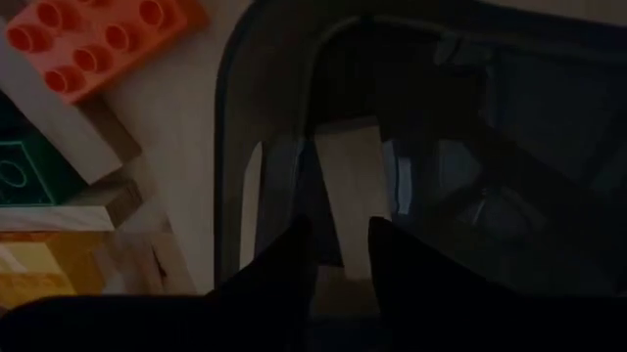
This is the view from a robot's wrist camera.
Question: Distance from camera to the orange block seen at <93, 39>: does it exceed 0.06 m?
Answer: Yes.

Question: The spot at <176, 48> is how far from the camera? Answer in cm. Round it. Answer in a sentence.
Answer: Along the camera's viewing axis, the spot at <176, 48> is 13 cm out.

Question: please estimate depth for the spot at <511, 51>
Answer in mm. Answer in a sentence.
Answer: The camera sees the spot at <511, 51> at a depth of 124 mm.

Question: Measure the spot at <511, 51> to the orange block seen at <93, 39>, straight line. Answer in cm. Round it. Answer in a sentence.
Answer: As the crow flies, the spot at <511, 51> to the orange block seen at <93, 39> is 16 cm.

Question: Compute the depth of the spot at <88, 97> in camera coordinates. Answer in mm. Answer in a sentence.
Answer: Measured from the camera, the spot at <88, 97> is 132 mm away.

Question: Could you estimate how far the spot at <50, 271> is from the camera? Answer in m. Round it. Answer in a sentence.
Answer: The spot at <50, 271> appears at a camera distance of 0.16 m.

